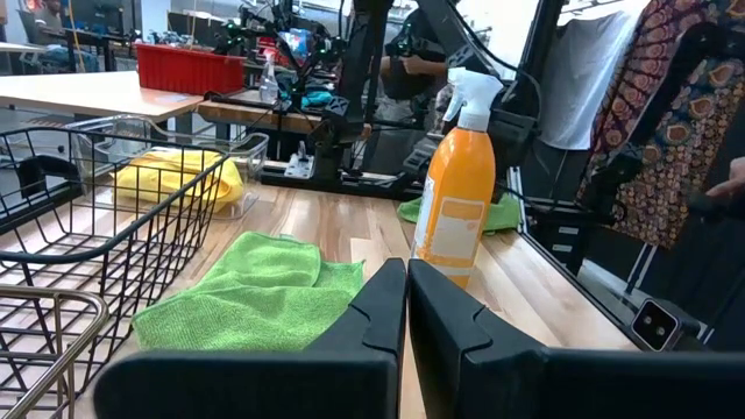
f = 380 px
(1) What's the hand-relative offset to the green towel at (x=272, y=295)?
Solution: Left 0.11 m / down 0.15 m / forward 0.22 m
